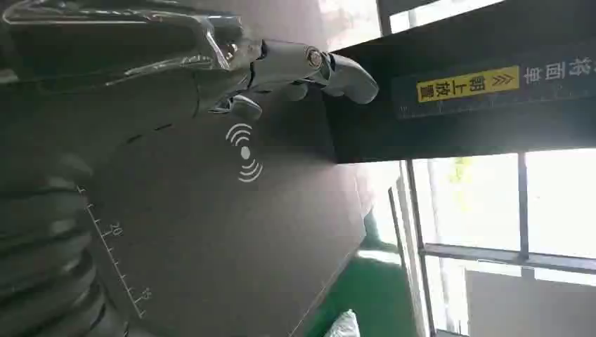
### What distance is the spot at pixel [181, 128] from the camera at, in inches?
The depth is 8.2 inches.

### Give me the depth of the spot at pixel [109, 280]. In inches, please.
That's 6.3 inches.

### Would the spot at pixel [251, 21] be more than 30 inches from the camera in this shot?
no

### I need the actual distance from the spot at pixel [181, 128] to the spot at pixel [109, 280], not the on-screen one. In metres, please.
0.103 metres or so.

